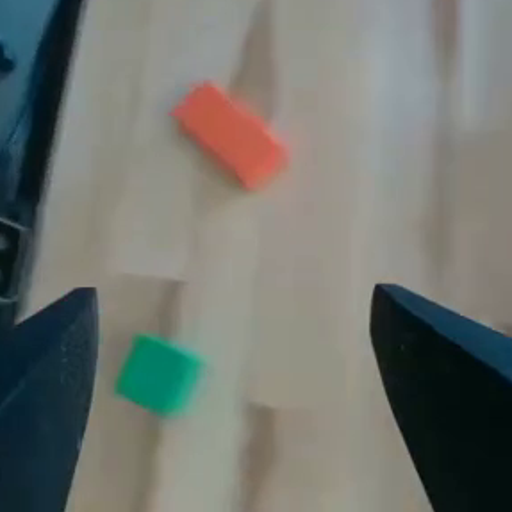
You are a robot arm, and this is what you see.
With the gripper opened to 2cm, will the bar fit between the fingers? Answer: no
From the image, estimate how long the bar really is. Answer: 6.7cm
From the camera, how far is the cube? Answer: 27.1cm
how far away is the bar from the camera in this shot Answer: 31.1cm
